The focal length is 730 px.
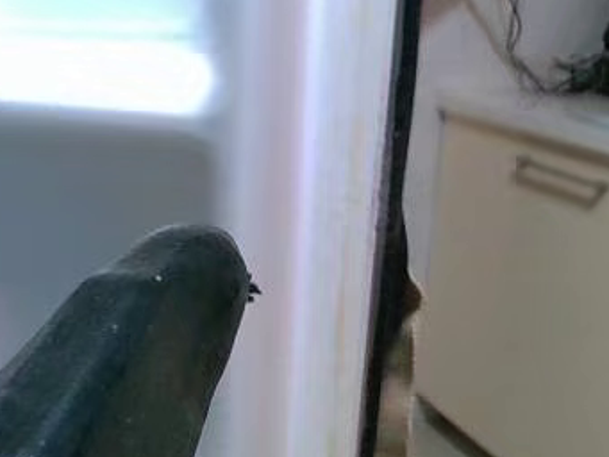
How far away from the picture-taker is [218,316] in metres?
0.094

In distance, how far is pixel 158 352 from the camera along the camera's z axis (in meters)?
0.075

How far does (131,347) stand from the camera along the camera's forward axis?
0.071 metres

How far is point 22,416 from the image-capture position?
0.065 m

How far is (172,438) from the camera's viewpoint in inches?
3.07

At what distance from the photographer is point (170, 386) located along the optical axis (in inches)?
3.05

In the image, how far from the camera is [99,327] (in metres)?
0.072
